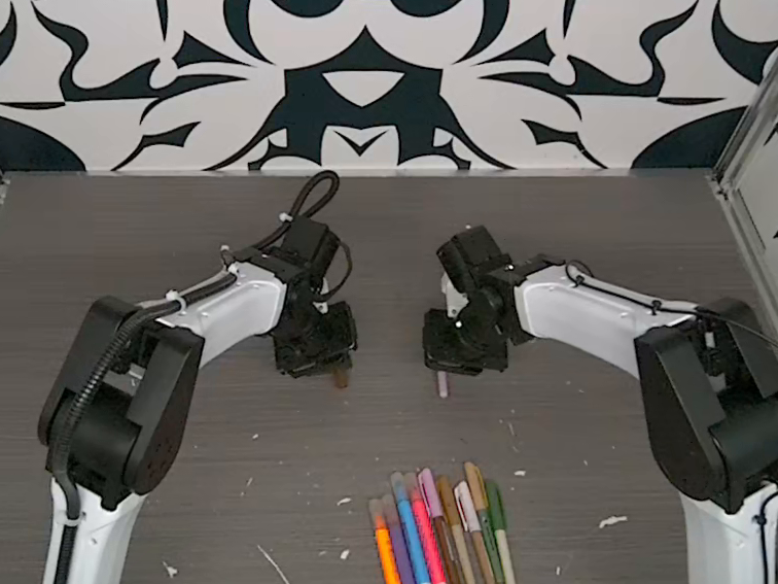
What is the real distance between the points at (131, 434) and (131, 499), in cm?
6.2
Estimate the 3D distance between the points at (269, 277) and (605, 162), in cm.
75.8
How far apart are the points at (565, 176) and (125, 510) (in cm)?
92.0
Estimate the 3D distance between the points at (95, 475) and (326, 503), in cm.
37.7
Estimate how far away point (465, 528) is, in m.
0.88
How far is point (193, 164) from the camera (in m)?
1.26
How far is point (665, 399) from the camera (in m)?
0.56
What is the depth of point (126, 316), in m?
0.61
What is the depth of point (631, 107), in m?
1.19
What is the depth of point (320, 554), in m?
0.86
